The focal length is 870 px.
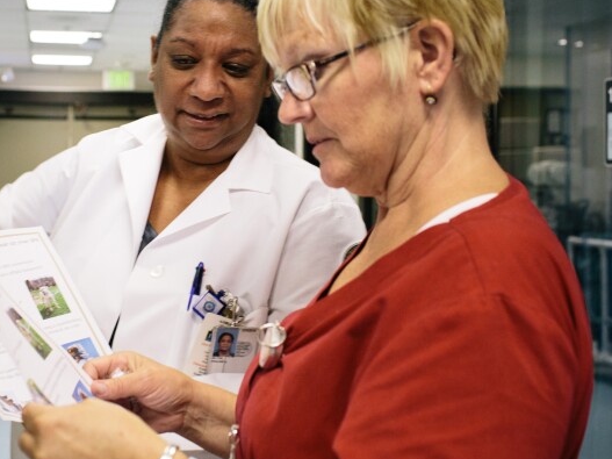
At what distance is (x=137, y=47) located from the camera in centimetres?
970

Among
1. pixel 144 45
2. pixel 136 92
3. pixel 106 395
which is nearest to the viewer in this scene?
pixel 106 395

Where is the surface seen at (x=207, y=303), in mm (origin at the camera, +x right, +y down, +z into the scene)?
(-158, 119, 1388)

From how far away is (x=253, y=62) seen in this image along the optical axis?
1.40m

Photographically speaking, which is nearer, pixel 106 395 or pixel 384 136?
pixel 384 136

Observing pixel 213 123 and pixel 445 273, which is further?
pixel 213 123

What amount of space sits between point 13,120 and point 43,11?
17.9ft

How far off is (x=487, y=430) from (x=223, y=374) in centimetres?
71

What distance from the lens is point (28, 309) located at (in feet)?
3.72

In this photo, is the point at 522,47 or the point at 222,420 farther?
the point at 522,47

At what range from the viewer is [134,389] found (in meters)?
1.15

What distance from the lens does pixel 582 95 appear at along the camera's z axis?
124 inches

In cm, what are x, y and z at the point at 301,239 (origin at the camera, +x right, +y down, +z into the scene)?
(-1, 2, 141)

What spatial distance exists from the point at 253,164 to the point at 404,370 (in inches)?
30.1

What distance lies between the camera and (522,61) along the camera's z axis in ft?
12.0

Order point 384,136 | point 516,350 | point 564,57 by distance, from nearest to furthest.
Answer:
point 516,350, point 384,136, point 564,57

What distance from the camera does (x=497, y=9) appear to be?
924 millimetres

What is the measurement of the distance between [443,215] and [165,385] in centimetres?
51

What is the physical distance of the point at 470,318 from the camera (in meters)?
0.77

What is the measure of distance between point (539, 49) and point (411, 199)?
9.08 feet

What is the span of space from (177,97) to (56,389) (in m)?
0.57

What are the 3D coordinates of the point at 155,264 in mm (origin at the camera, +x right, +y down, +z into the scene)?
(-251, 58, 1434)

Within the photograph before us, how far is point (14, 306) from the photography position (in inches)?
41.1
